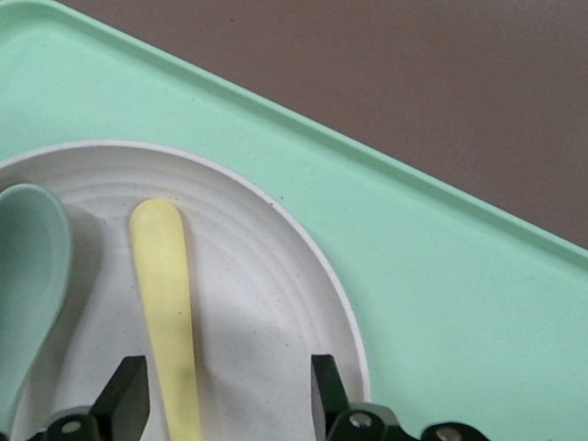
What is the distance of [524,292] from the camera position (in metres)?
0.21

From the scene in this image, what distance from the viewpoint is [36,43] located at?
0.690ft

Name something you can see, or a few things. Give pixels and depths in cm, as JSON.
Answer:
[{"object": "slim pale-yellow fork", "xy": [164, 303], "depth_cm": 18.5}, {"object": "pale round plate", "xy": [257, 266], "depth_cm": 19.6}, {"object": "light-green tray", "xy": [453, 277], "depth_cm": 21.1}, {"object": "grey-green spoon", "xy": [17, 277], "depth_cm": 17.4}]

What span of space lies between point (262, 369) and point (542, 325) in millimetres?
121

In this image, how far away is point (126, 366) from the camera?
0.486ft

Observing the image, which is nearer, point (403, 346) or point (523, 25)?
point (403, 346)

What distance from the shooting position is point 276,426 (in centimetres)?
19.5

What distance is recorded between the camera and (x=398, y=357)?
0.672 feet

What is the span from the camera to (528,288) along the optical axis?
21.3 centimetres

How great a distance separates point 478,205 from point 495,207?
0.01 m

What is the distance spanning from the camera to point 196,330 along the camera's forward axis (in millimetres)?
194

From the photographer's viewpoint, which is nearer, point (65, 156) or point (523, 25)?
point (65, 156)

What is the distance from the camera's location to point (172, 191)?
0.19 meters

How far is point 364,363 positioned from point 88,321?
111 millimetres

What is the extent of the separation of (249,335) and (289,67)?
0.400 ft

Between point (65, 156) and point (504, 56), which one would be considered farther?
point (504, 56)

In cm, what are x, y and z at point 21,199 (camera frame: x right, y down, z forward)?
(-10.3, -0.8, 17.2)

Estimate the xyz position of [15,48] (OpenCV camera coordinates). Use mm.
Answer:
(-130, -80, 209)
